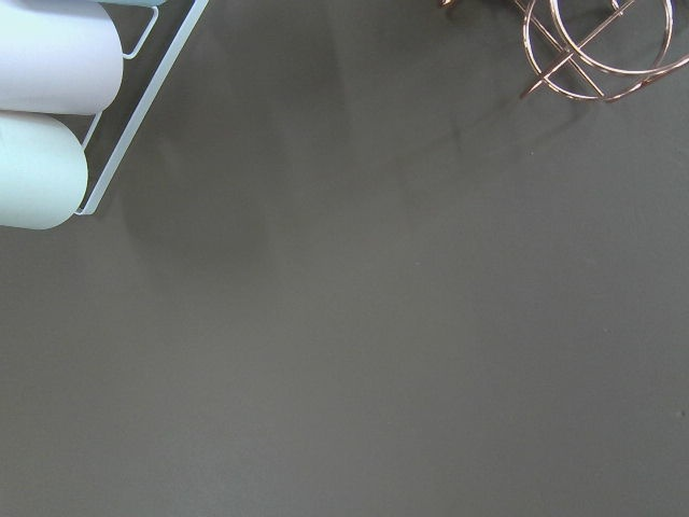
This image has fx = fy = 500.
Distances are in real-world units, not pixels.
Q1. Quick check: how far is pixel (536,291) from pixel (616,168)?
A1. 4.2 inches

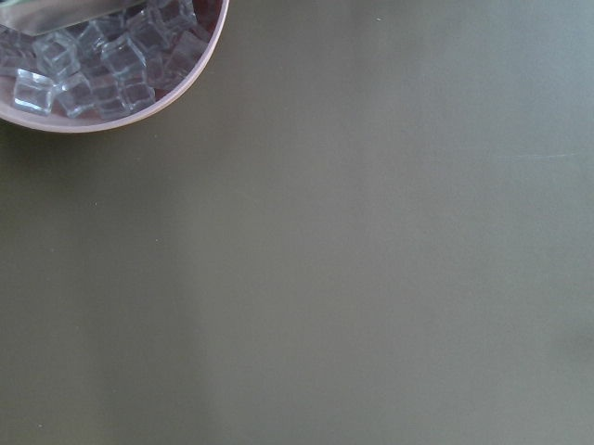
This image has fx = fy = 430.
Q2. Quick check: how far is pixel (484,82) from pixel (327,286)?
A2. 8.9 inches

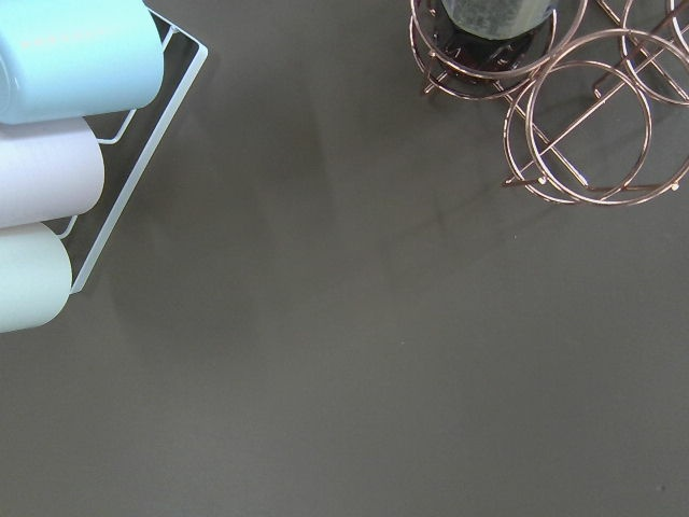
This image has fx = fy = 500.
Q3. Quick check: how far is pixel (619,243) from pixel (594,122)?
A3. 3.6 inches

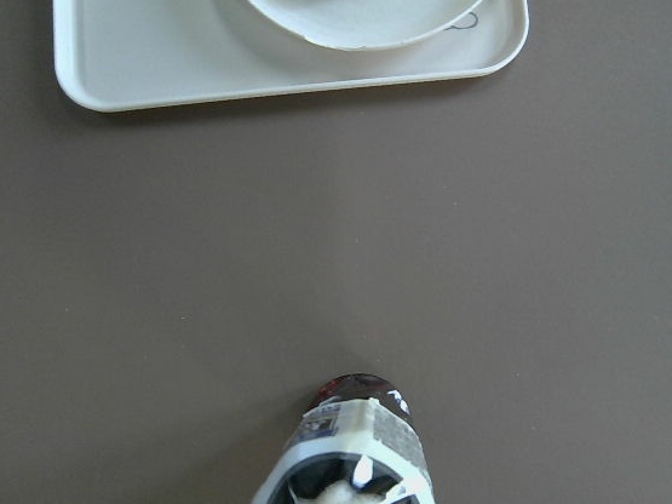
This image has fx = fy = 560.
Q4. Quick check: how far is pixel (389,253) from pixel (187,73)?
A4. 7.0 inches

